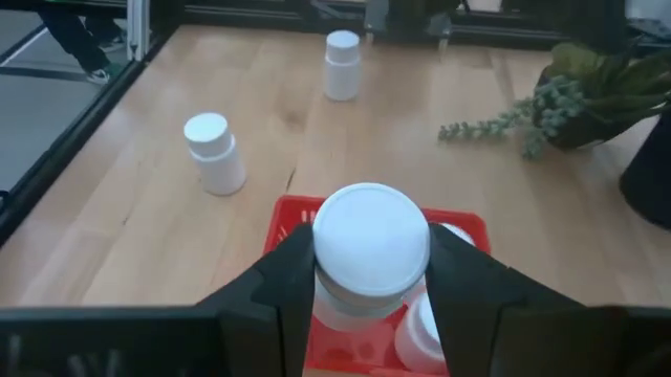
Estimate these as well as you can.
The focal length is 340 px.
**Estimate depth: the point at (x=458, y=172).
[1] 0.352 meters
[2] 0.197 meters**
1

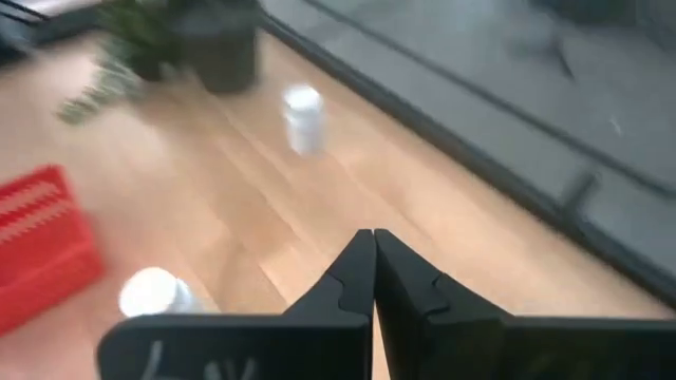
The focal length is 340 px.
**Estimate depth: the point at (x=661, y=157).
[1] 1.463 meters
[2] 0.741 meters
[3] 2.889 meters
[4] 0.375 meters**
1

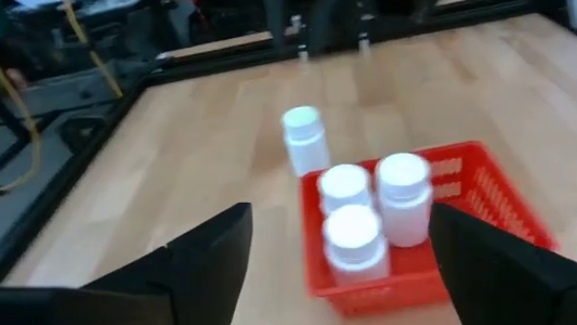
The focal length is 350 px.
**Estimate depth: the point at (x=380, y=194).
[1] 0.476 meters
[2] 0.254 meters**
2

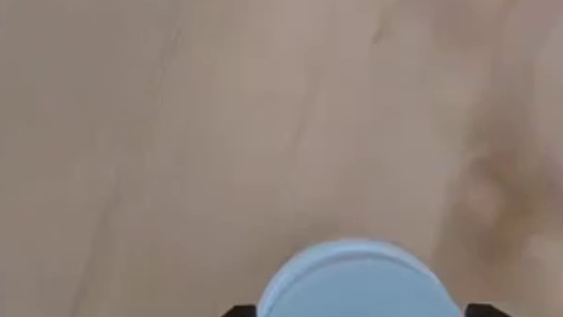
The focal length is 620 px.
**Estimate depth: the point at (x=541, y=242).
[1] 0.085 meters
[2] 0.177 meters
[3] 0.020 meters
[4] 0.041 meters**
2

